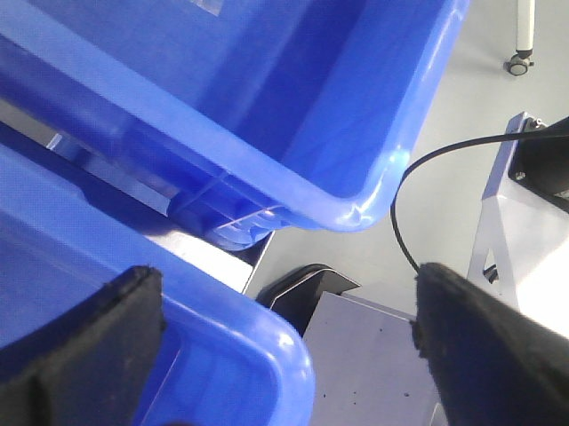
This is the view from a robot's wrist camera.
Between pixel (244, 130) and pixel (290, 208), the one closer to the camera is pixel (290, 208).
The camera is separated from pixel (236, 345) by 6.7 inches.
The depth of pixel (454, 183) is 58.6 inches.
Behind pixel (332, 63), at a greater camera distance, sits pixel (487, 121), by 45.1 inches.
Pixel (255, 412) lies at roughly 7.2 inches from the camera.
